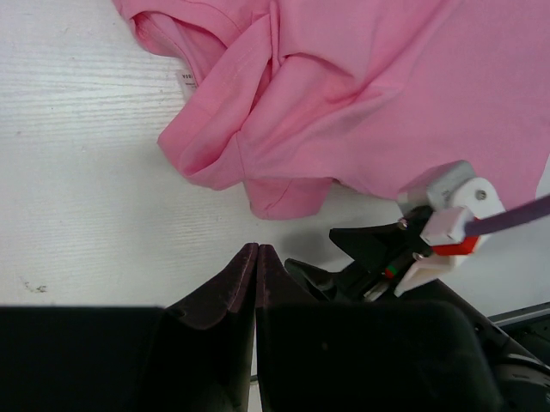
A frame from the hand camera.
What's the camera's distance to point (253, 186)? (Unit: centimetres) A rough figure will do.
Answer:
31 cm.
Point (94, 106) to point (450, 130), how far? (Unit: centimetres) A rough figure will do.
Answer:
36 cm.
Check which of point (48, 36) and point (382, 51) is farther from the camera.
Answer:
Point (382, 51).
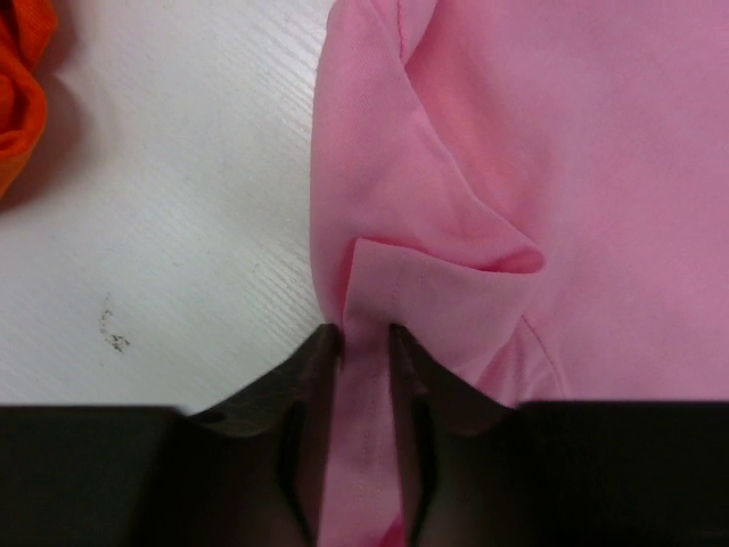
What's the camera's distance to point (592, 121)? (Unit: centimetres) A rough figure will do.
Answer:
14 cm.
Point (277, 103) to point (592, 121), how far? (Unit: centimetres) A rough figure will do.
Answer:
10 cm.
